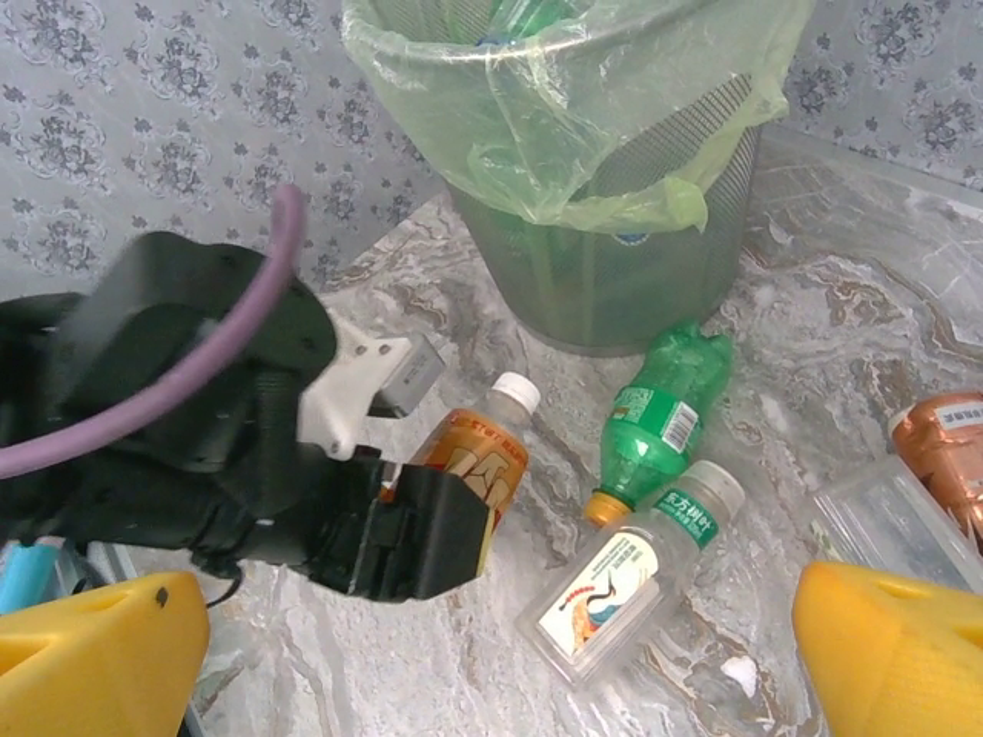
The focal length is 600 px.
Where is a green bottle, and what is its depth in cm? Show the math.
Position in the image: (653, 429)
Endpoints: (613, 409), (694, 445)
Size in the image = sqrt((694 - 613)**2 + (445 - 409)**2) = 89 px
True size ~ 5.8 cm
Distance = focal length * true size / size in the image = 600 * 5.8 / 89 = 39.1 cm
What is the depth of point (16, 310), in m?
0.205
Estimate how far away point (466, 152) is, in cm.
32.7
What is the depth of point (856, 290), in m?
0.473
